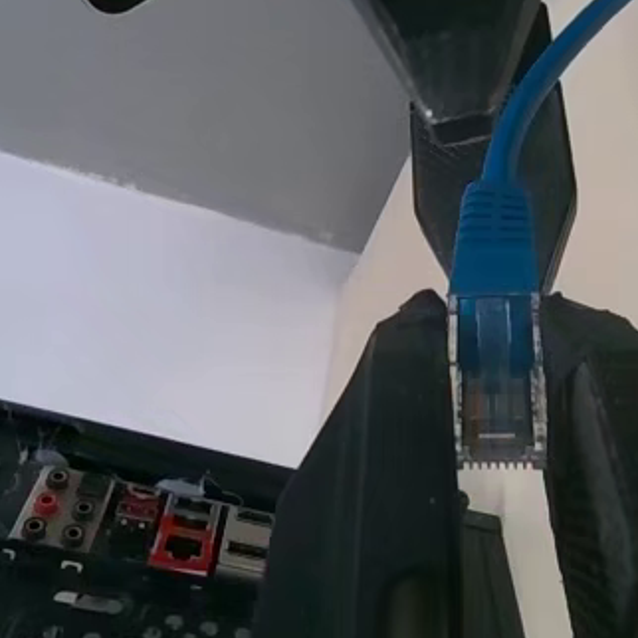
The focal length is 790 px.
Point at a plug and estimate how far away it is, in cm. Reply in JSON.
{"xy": [496, 341], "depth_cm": 9.1}
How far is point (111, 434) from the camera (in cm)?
29.0
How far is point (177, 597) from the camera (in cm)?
24.4
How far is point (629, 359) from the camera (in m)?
0.077
